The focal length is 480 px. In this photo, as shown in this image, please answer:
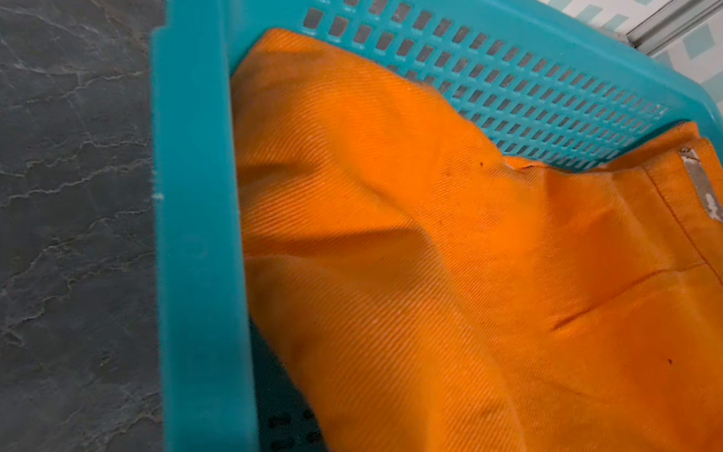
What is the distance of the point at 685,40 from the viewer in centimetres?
55.6

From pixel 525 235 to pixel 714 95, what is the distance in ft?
1.47

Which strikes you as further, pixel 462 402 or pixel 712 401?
pixel 712 401

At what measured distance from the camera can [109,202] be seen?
204 mm

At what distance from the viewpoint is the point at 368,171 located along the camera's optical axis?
0.633ft

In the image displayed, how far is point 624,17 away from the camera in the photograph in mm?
549

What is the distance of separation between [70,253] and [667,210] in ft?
1.03

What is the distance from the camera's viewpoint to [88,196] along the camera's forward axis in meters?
0.20

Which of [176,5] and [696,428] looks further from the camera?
[696,428]

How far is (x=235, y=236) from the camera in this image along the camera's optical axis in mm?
111

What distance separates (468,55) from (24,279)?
0.20 meters

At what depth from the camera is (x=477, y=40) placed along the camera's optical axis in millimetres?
216

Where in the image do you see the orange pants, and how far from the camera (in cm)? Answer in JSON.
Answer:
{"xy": [510, 283], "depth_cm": 25.7}

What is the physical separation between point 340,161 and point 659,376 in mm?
199

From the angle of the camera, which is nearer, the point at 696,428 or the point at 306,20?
the point at 306,20

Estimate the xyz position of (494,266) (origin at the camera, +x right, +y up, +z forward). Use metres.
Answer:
(0.075, -0.021, 0.257)

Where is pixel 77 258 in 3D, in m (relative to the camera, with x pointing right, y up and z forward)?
(-0.103, -0.012, 0.192)

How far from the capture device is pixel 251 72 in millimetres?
184
